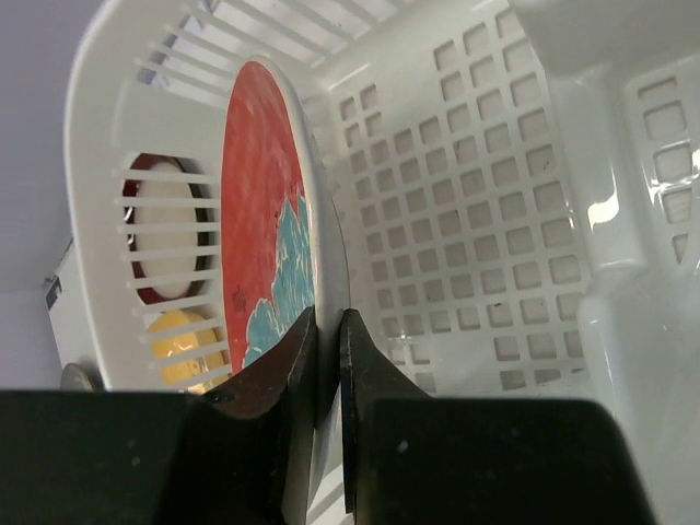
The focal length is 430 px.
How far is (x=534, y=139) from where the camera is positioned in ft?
0.834

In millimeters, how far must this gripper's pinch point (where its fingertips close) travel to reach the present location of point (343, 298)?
15

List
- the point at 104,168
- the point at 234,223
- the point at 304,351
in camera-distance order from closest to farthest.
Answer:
the point at 304,351
the point at 234,223
the point at 104,168

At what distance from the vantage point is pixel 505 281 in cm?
27.2

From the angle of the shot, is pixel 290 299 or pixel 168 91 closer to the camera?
pixel 290 299

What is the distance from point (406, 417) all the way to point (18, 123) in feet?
2.327

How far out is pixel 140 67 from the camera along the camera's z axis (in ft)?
0.912

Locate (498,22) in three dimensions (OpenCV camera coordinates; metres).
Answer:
(0.091, -0.152, 0.261)

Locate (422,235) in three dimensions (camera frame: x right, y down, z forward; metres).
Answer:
(0.052, -0.024, 0.307)

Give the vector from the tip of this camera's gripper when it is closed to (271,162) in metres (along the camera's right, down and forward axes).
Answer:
(-0.032, -0.068, 0.058)

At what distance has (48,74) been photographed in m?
0.508

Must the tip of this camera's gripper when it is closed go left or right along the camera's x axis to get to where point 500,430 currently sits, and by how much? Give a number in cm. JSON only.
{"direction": "right", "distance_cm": 1.8}

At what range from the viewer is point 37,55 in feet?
1.581

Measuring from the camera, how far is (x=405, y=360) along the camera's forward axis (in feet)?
1.078

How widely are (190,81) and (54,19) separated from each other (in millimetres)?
284

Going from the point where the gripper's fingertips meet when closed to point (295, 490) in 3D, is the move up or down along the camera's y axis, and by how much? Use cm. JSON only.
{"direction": "down", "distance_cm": 3.1}

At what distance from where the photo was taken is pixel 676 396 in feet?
0.699

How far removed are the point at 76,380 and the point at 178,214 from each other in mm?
503

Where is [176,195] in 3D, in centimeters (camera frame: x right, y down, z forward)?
(-20.9, -8.9, 51.3)

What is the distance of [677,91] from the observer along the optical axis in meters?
0.204

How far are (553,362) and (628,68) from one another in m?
0.163

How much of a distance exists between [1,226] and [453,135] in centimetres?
79.5

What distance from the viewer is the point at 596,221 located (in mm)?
224

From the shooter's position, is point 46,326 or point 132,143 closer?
point 132,143

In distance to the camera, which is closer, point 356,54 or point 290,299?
point 290,299

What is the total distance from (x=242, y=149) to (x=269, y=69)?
0.065 meters

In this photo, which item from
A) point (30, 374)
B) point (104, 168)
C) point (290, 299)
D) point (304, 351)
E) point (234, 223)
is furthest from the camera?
point (30, 374)
